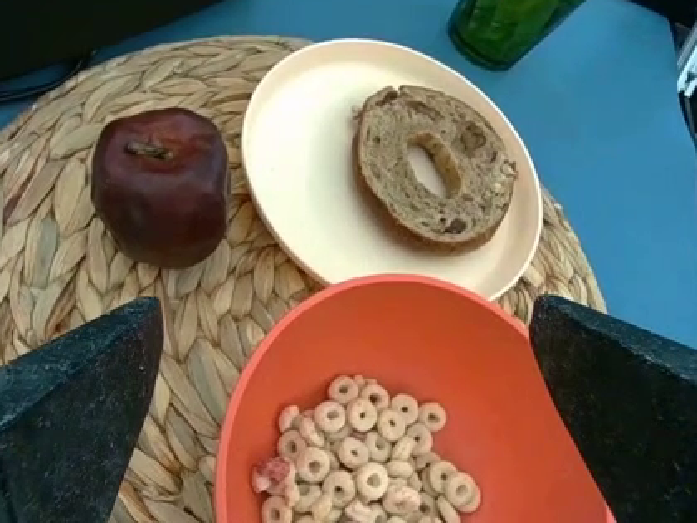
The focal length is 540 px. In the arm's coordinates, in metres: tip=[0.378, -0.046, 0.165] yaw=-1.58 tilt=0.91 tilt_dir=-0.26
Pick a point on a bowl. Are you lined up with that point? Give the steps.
Bowl: at (399, 329)
Spot straight below the gripper: (251, 417)
Error right in the image ≈ 0.064 m
Error up in the image ≈ 0.042 m
Image right, in the arm's axes = (cos(yaw), sin(yaw)) = (cos(-1.58), sin(-1.58)) = (-0.009, -1.000)
Image up, in the arm's axes = (-sin(yaw), cos(yaw)) = (1.000, -0.009)
Move = error right × image right + error up × image up = 0.064 × (-0.009, -1.000) + 0.042 × (1.000, -0.009) = (0.041, -0.064) m
Target = tip + move = (0.378, -0.046) + (0.041, -0.064) = (0.419, -0.110) m
Distance to move = √(0.041² + (-0.064)²) = 0.076 m
Lined up (within 0.02 m)? 0.076 ≥ 0.02, so no
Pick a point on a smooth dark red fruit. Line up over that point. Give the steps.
Smooth dark red fruit: at (160, 160)
Spot straight below the gripper: (251, 417)
Error right in the image ≈ -0.047 m
Error up in the image ≈ 0.090 m
Image right, in the arm's axes = (cos(yaw), sin(yaw)) = (cos(-1.58), sin(-1.58)) = (-0.009, -1.000)
Image up, in the arm's axes = (-sin(yaw), cos(yaw)) = (1.000, -0.009)
Move = error right × image right + error up × image up = -0.047 × (-0.009, -1.000) + 0.090 × (1.000, -0.009) = (0.090, 0.046) m
Target = tip + move = (0.378, -0.046) + (0.090, 0.046) = (0.468, 0.000) m
Distance to move = √(0.090² + 0.046²) = 0.101 m
Already lined up (within 0.02 m)? 0.101 ≥ 0.02, so no
